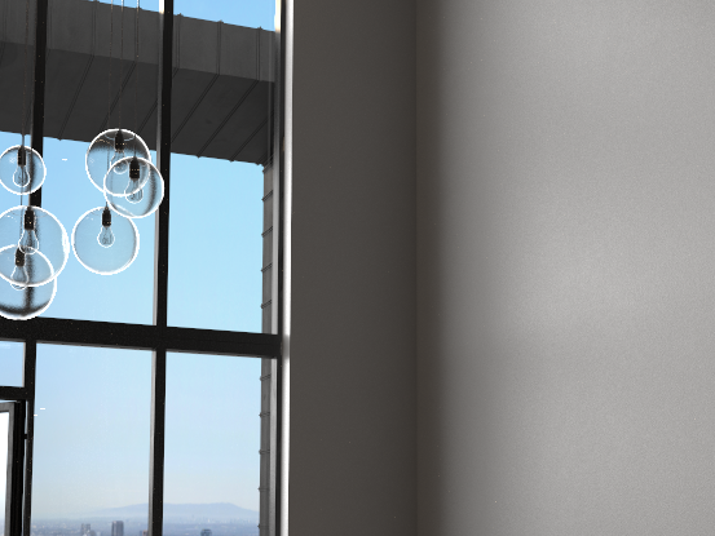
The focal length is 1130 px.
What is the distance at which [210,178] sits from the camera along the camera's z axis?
8066 millimetres

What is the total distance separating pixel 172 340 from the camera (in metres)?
7.58

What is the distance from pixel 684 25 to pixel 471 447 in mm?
2846

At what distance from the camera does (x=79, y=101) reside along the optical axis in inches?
308

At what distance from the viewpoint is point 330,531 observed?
24.7ft

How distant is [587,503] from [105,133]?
342 cm

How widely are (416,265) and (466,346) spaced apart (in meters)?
1.02

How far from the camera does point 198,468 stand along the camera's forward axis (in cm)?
755

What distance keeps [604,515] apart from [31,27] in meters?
4.94

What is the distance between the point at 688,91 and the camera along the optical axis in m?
5.61

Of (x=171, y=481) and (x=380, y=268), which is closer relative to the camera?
(x=171, y=481)

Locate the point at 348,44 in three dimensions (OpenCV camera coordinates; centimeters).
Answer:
(-7, -158, 841)

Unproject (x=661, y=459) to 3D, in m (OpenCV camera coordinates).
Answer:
(1.46, 0.92, 5.44)

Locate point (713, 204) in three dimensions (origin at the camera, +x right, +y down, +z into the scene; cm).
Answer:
(162, -28, 534)

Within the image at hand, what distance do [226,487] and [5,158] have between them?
4.13 metres

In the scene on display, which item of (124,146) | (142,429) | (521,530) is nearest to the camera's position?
(124,146)

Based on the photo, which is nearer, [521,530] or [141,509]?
[521,530]

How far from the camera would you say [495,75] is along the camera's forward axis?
7429 mm

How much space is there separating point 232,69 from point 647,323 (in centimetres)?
390

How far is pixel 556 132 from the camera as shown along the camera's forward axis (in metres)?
6.67

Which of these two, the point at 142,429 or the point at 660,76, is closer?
the point at 660,76

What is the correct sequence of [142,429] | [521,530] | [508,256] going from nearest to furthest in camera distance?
[521,530], [508,256], [142,429]

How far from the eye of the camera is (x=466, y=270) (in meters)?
7.52
